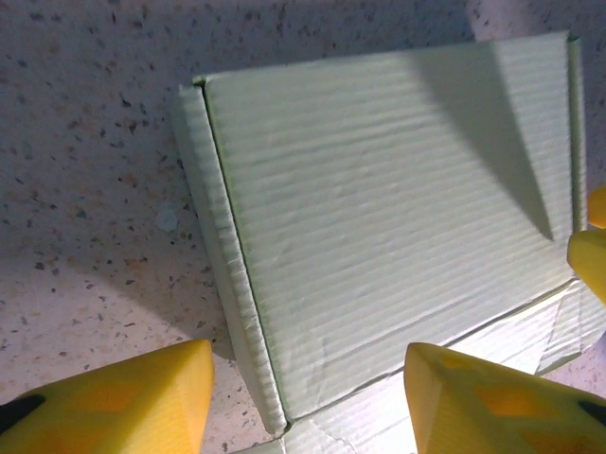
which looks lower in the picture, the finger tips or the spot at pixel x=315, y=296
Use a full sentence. In the picture, the finger tips appear lower than the spot at pixel x=315, y=296.
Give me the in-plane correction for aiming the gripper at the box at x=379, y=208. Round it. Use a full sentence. In the plane perpendicular to the gripper's axis, the tool must move to align with the box at x=379, y=208 by 0.02 m to the right and 0.03 m up.
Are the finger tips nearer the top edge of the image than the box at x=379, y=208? No.
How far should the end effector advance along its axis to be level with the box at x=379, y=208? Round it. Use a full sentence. The gripper's remaining advance to be level with the box at x=379, y=208 is 0.04 m.
